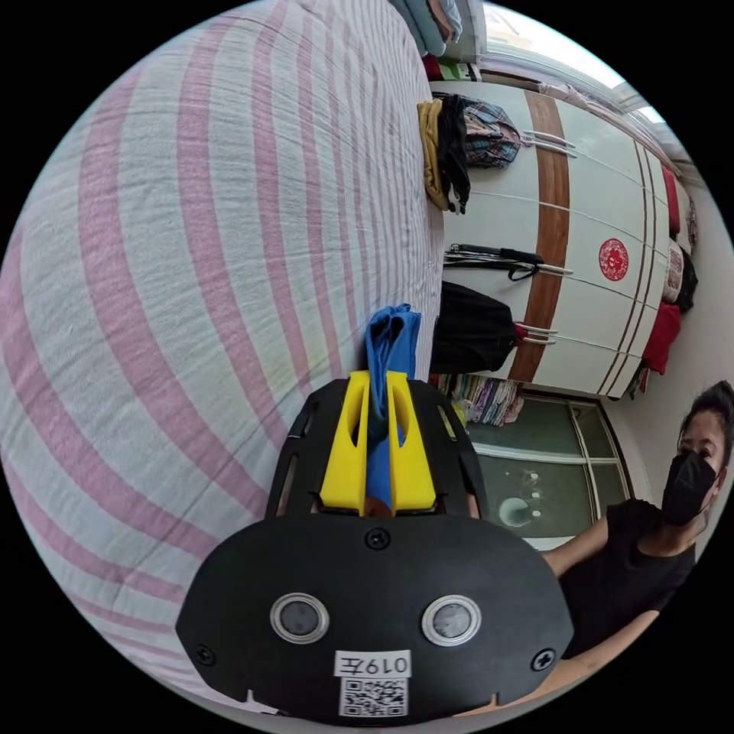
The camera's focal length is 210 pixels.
How far off is point (329, 301) from whoever took this picture?
Answer: 0.151m
Answer this for the image: point (227, 293) closer to the camera than point (521, 247)?
Answer: yes
Please determine how far apart point (521, 247) and point (407, 226) are.
Answer: 1.464m
Pick the nearer of point (269, 388) and point (407, 226).
Answer: point (269, 388)
What distance is there between point (329, 301) and point (548, 449)?
Answer: 2.819m
Estimate the camera's range to point (548, 449).
Answer: 1.846m
What is the direct line distance between point (269, 388) and point (457, 208)?
Answer: 0.844m
